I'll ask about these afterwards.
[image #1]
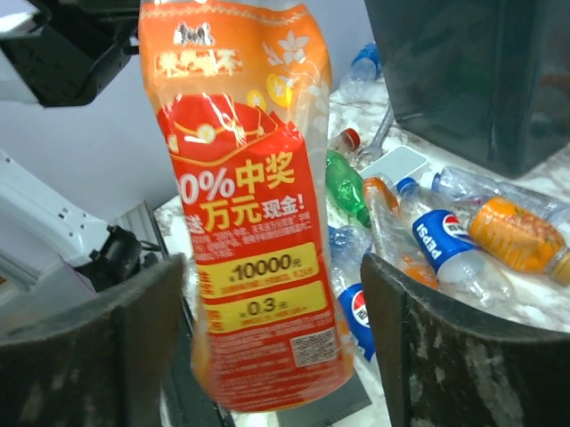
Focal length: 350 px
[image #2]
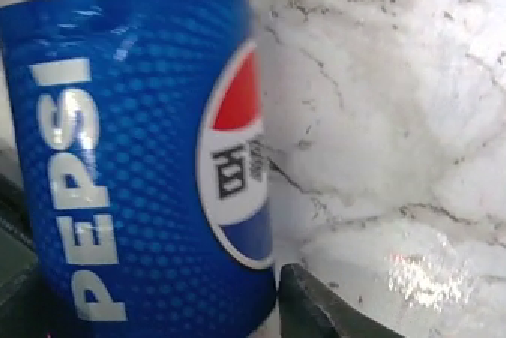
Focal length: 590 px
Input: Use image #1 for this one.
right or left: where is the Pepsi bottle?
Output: Right
